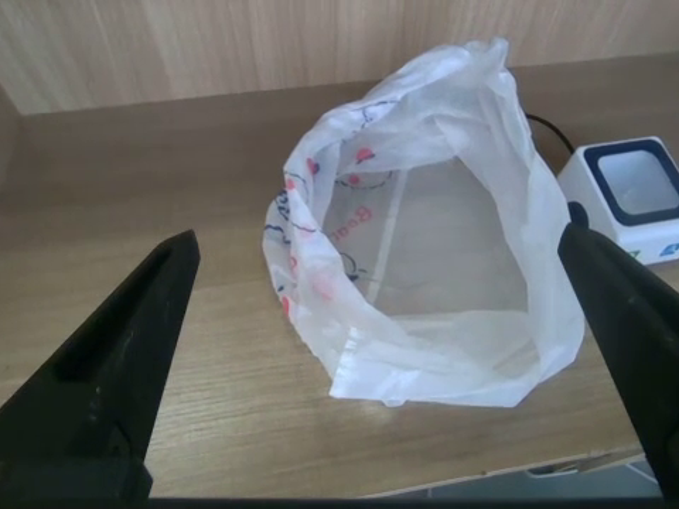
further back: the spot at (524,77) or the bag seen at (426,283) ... spot at (524,77)
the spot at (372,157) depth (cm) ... 49
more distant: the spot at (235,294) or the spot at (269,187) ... spot at (269,187)
